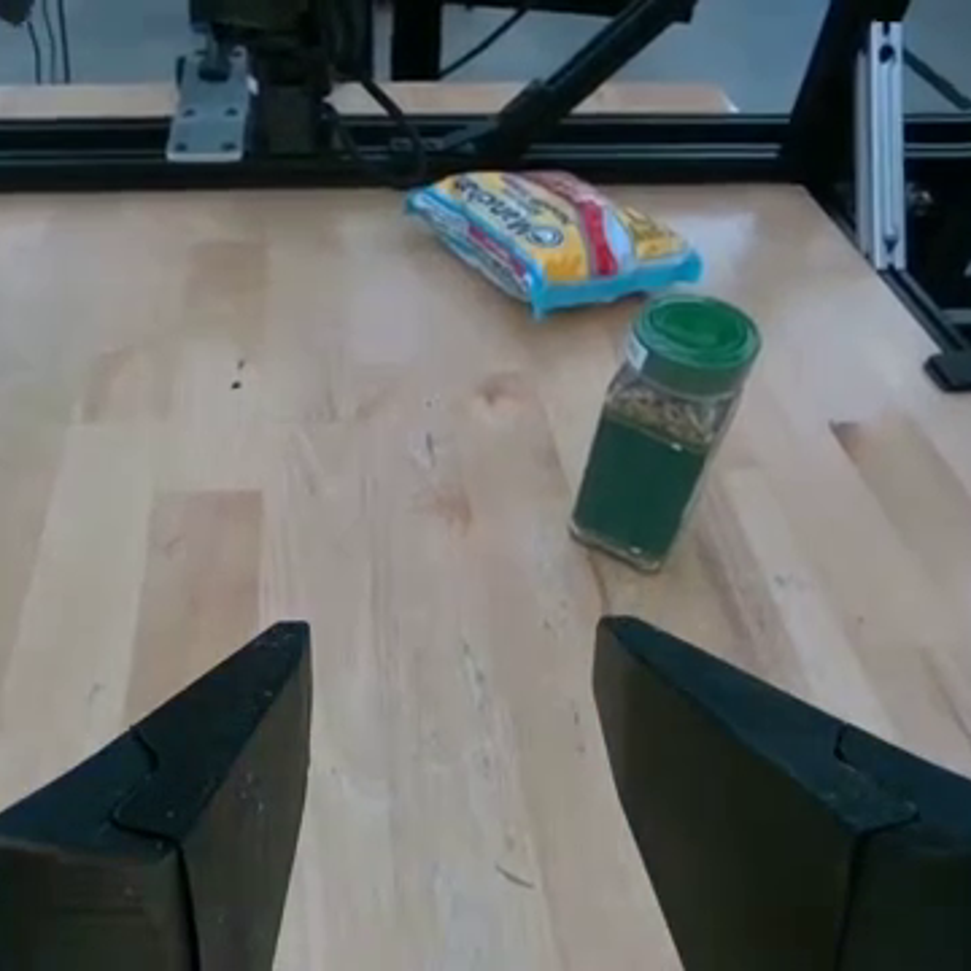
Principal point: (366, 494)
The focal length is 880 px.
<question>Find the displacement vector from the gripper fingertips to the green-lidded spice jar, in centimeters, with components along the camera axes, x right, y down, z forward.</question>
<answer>(9.8, -5.4, 19.6)</answer>
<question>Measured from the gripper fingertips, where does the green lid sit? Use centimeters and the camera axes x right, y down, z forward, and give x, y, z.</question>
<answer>(10.5, -7.3, 19.3)</answer>
